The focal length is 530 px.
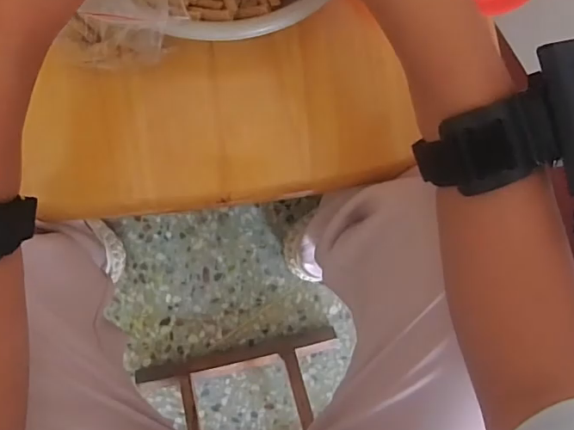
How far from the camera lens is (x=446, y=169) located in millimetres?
235

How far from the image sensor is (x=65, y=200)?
0.350m

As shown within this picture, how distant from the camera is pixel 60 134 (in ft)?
1.126

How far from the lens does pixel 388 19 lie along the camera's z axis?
0.717 feet

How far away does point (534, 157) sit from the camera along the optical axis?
225 mm

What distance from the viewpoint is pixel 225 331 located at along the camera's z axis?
0.813m

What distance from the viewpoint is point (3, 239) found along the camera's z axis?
218 mm

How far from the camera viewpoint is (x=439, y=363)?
319 millimetres
